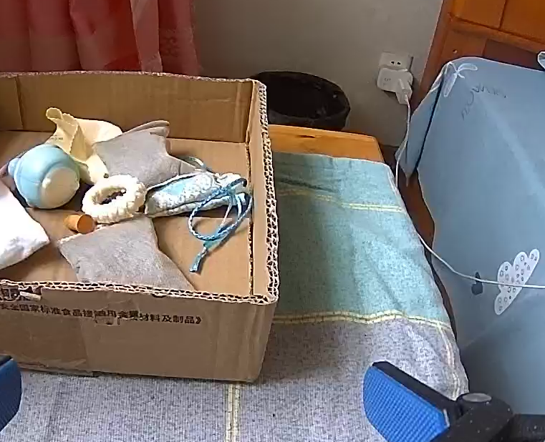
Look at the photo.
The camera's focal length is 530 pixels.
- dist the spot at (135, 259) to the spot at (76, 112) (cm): 19
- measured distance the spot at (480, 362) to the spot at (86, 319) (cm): 74
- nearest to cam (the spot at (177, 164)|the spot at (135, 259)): spot at (135, 259)
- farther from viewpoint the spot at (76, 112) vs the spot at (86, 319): spot at (76, 112)
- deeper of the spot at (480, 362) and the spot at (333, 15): spot at (333, 15)
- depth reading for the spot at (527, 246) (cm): 76
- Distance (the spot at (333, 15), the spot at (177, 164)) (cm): 100
